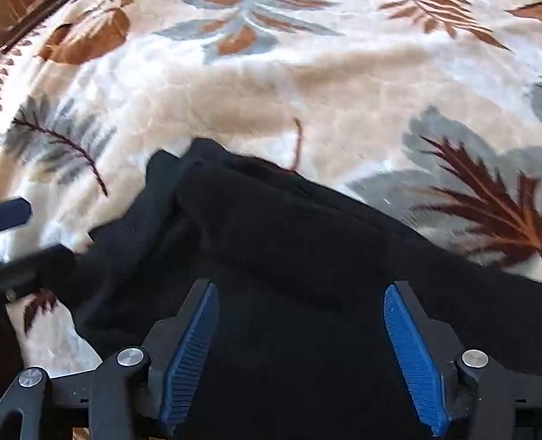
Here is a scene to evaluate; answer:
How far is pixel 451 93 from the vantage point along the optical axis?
0.716ft

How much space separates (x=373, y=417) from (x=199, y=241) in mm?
116

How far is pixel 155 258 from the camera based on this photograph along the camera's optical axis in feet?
0.571

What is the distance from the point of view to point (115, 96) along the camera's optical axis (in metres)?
0.258

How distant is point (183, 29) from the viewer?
28.3 centimetres

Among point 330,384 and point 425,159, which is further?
point 425,159

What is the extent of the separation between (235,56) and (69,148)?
0.147 m

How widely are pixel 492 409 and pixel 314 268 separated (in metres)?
0.111

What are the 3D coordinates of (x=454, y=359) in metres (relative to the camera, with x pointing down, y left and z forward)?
(0.035, -0.043, 0.074)

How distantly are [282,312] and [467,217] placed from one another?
0.116 metres

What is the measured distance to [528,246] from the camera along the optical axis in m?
0.170

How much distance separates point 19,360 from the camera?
0.201 m

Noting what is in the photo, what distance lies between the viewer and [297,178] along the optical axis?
197 mm

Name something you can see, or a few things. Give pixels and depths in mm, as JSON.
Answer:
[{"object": "leaf-patterned blanket", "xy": [335, 71], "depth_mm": 230}]

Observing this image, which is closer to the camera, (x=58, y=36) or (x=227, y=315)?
(x=227, y=315)

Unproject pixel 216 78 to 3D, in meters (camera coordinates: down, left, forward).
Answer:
(-0.093, 0.038, 0.224)

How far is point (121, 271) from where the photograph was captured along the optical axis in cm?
17.3

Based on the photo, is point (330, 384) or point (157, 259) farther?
point (157, 259)
